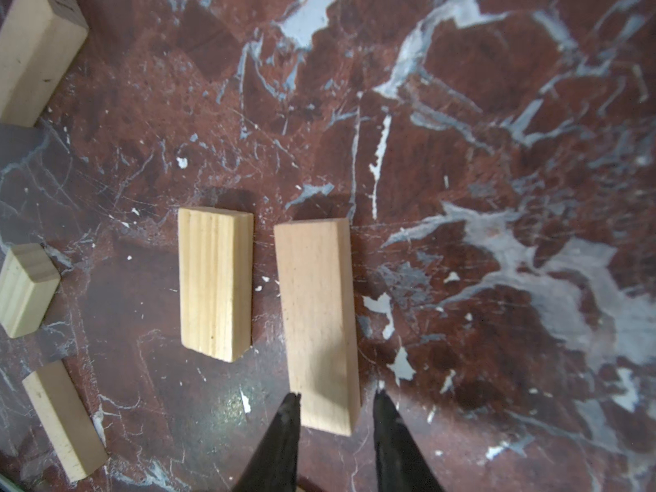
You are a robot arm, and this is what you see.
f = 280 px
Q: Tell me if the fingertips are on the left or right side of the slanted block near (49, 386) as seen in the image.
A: Right
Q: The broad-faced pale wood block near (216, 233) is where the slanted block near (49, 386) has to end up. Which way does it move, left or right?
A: Right
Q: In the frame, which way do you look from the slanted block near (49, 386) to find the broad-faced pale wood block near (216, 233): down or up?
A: Up
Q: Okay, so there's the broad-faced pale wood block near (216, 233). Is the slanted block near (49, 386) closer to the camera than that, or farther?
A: Farther
